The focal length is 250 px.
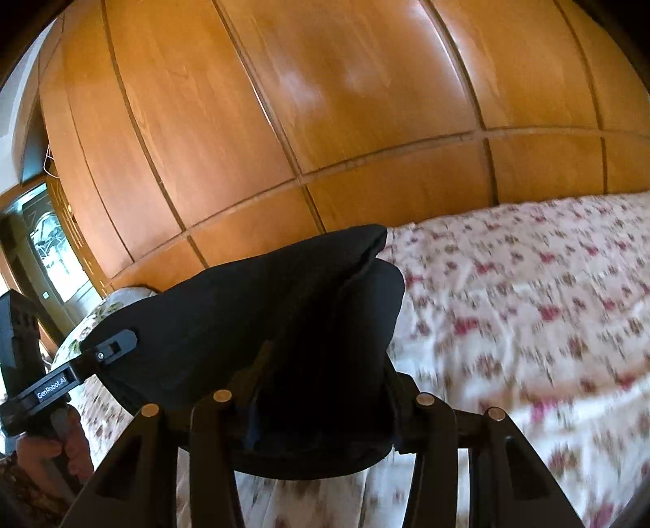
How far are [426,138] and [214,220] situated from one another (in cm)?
53.9

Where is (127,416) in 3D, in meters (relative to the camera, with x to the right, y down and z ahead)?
(-0.334, 0.228, 0.284)

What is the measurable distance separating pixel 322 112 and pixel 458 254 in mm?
357

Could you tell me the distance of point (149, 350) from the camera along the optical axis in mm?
152

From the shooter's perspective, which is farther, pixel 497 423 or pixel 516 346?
pixel 516 346

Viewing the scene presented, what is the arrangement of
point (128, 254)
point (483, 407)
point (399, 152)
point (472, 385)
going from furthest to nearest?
1. point (128, 254)
2. point (399, 152)
3. point (472, 385)
4. point (483, 407)

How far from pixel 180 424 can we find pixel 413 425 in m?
0.076

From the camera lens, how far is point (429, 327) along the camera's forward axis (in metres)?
0.239

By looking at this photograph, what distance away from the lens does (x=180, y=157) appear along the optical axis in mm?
511

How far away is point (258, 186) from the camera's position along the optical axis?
0.525 metres

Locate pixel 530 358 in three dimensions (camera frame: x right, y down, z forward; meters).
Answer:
(0.178, 0.065, 0.152)

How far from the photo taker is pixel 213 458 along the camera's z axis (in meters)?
0.048

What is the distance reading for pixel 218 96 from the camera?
40.6cm

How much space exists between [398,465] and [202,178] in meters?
0.663

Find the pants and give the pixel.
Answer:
[284, 309]

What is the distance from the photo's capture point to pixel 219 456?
0.049m

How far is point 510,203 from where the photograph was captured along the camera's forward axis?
1.326ft

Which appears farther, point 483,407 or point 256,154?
point 256,154
